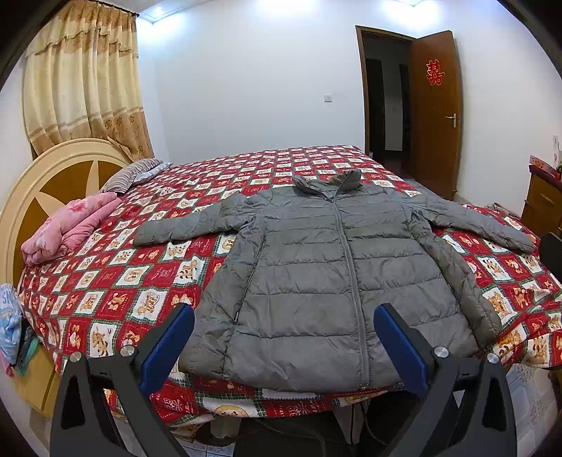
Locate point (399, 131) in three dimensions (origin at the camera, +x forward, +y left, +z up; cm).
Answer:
(311.9, -213.0, 202.6)

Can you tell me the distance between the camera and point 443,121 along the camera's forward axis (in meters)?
1.485

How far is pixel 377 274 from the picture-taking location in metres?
0.325

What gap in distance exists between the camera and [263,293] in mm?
328

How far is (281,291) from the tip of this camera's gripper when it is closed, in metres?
0.202

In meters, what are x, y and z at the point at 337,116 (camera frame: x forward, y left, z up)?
(2.005, -0.587, 1.367)

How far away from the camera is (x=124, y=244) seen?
537 millimetres

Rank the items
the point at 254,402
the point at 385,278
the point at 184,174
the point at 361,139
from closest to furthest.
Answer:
the point at 254,402 < the point at 385,278 < the point at 184,174 < the point at 361,139

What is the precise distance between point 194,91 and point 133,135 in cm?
88.5

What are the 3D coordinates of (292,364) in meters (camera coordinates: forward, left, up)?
(0.234, -0.011, -0.150)

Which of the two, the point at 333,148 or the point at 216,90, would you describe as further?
the point at 216,90

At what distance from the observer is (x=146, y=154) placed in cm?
164.0

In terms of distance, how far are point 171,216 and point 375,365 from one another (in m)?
0.727

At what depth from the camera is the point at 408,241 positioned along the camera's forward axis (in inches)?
14.75

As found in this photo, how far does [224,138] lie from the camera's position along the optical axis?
2.142 meters

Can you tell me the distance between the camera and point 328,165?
0.956m

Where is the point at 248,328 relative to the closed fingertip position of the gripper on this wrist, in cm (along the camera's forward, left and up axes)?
(15.0, 4.8, -8.6)

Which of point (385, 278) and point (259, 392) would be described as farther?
point (385, 278)

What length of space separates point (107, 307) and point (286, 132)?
2277 millimetres

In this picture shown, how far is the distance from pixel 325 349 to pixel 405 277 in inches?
7.09

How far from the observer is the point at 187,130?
6.754 ft

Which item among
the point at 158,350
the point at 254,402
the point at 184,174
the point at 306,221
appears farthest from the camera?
the point at 184,174

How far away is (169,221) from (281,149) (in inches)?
43.08

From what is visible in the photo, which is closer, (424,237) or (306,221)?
(424,237)

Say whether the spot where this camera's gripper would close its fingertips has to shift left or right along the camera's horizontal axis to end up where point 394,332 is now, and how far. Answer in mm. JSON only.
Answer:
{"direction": "right", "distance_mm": 51}

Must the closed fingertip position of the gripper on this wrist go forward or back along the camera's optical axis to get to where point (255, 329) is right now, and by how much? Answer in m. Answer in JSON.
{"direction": "forward", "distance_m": 0.148}

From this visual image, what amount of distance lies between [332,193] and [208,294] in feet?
1.497
